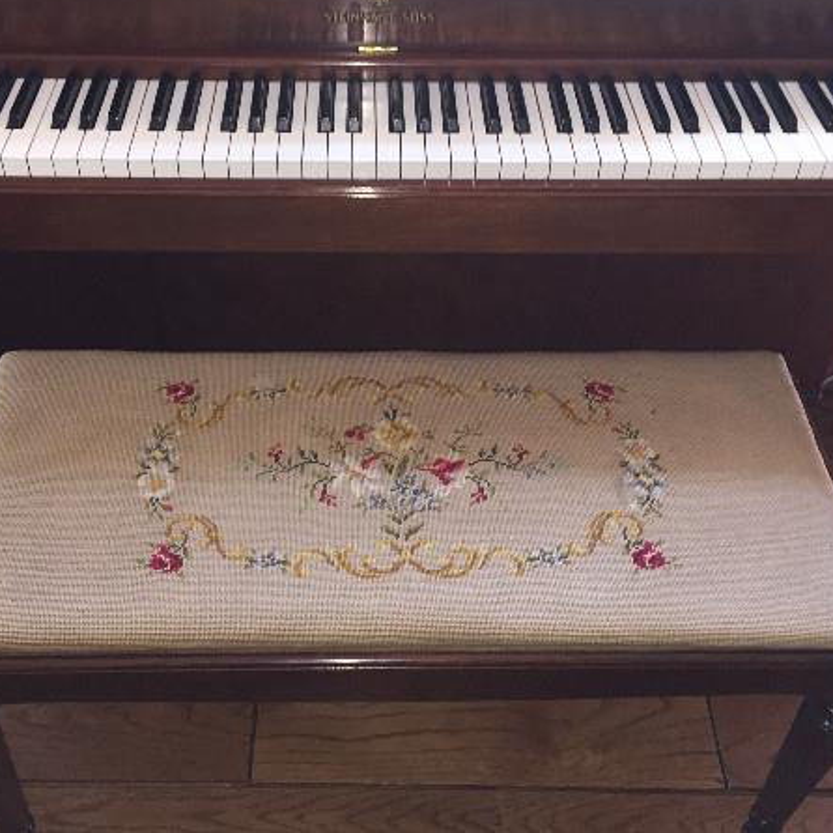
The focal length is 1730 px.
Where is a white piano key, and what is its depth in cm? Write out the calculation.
Pixel: (340, 137)
Edge pixels: (338, 178), (342, 81)
Span in pixels = √((342 − 338)² + (178 − 81)²) = 97 px
Real span ≈ 9.1 cm
Distance = focal length × real span ÷ span in pixels = 1730 × 9.1 ÷ 97 = 162.3 cm
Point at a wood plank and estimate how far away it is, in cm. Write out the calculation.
Pixel: (490, 744)
Edge pixels: (254, 744), (710, 744)
Span in pixels = 710 − 254 = 456 px
Real span ≈ 48.6 cm
Distance = focal length × real span ÷ span in pixels = 1730 × 48.6 ÷ 456 = 184.4 cm
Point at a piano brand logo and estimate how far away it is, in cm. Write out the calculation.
Pixel: (378, 12)
Edge pixels: (325, 12), (434, 14)
Span in pixels = √((434 − 325)² + (14 − 12)²) = 109 px
Real span ≈ 10.5 cm
Distance = focal length × real span ÷ span in pixels = 1730 × 10.5 ÷ 109 = 166.7 cm
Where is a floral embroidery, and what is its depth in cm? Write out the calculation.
Pixel: (404, 482)
Edge pixels: (139, 479), (665, 486)
Span in pixels = √((665 − 139)² + (486 − 479)²) = 526 px
Real span ≈ 48.2 cm
Distance = focal length × real span ÷ span in pixels = 1730 × 48.2 ÷ 526 = 158.5 cm
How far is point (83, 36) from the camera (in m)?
1.697
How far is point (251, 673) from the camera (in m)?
1.497
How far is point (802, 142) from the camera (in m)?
1.626
